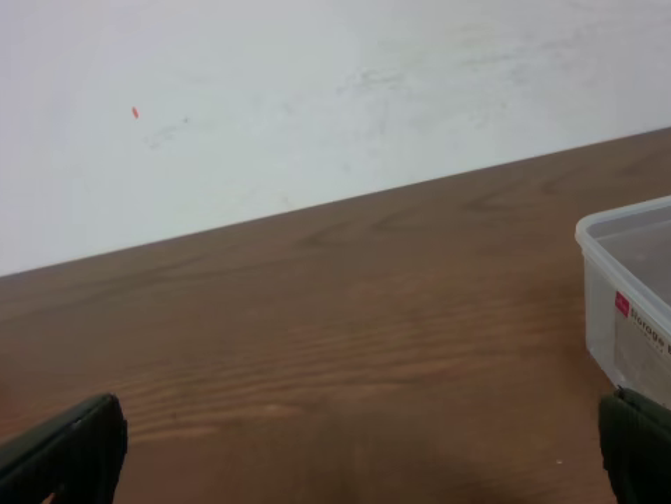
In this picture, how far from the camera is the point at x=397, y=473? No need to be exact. 26cm
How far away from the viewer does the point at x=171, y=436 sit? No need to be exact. 33cm
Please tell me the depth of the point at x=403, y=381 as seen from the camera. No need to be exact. 32cm
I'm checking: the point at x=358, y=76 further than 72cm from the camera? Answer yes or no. no
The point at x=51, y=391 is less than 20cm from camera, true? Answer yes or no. no
